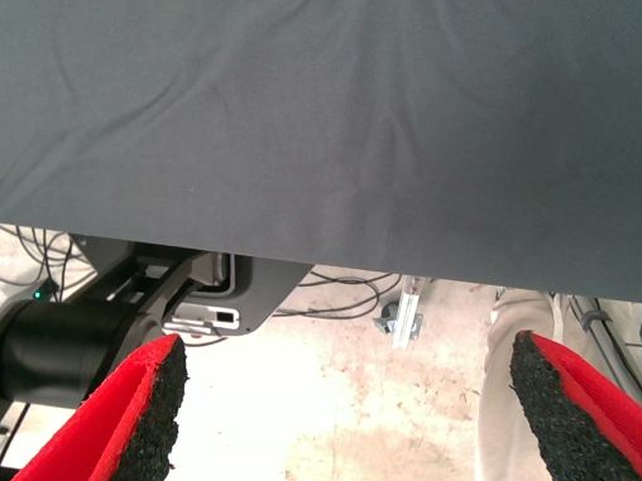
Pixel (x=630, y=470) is 0.18 m above the tabletop.
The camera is 0.22 m above the tabletop.
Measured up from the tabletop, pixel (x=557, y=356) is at 0.15 m.
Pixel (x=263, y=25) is 0.00 m above the tabletop.
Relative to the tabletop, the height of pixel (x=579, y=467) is 0.17 m.
